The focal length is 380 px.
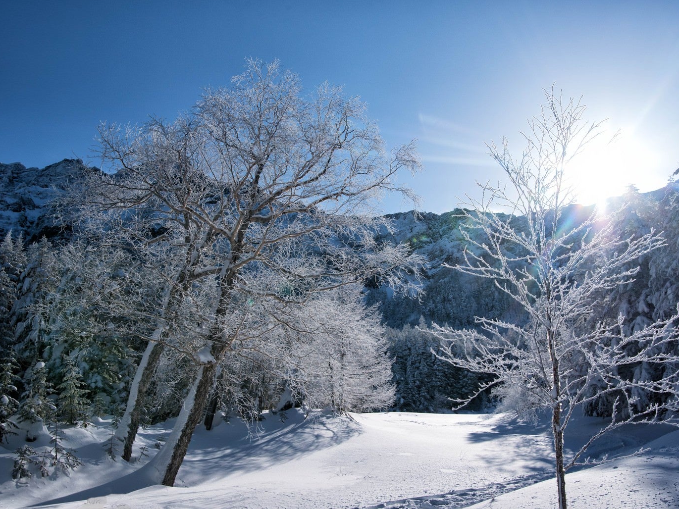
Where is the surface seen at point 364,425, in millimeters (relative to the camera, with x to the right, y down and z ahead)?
(1098, 7290, 16027)

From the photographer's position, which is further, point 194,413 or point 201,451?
point 201,451

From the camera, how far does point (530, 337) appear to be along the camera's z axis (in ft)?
11.3

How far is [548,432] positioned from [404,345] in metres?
32.5

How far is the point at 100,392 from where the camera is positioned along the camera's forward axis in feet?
56.5

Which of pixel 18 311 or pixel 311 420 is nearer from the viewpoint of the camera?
pixel 311 420

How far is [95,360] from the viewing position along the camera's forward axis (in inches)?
691

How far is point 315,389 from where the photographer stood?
23.5 ft

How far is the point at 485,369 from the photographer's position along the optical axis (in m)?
3.46

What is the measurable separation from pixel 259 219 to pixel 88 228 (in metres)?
3.37

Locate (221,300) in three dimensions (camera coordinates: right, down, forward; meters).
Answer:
(-2.04, 0.79, 6.64)

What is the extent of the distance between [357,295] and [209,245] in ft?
23.3

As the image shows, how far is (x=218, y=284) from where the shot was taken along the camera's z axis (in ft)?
23.1

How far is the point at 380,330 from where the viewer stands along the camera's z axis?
18673mm

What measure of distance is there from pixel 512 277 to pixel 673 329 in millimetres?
1359

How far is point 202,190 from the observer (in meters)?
7.01

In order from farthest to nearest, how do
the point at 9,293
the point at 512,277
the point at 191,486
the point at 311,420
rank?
the point at 9,293
the point at 311,420
the point at 191,486
the point at 512,277

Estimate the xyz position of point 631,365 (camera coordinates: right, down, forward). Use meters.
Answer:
(11.15, 4.22, 13.78)

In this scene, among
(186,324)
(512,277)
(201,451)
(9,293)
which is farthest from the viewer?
(9,293)

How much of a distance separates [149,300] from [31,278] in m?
19.1

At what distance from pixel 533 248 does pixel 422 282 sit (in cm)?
420

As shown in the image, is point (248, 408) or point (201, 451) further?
point (201, 451)

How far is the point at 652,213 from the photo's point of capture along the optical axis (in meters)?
15.3
